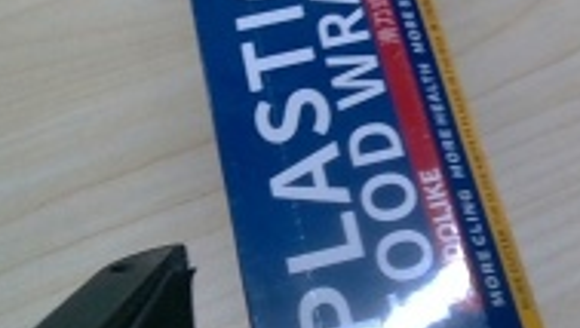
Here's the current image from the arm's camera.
<question>What's the z-distance of the box at (x=391, y=255) from the camera?
(1) 1.9 in
(2) 6.8 in
(3) 2.9 in
(4) 4.4 in</question>
<answer>(4)</answer>
<question>What's the z-distance of the spot at pixel (x=535, y=105) from the camera?
(1) 10.5 in
(2) 7.5 in
(3) 14.8 in
(4) 5.3 in</question>
<answer>(2)</answer>
<question>What's the z-distance of the spot at pixel (x=283, y=1) from the camera?
(1) 3.5 in
(2) 8.3 in
(3) 2.3 in
(4) 5.4 in</question>
<answer>(4)</answer>
<question>What's the z-distance of the spot at pixel (x=133, y=200) from the camera?
(1) 7.0 in
(2) 3.6 in</question>
<answer>(1)</answer>
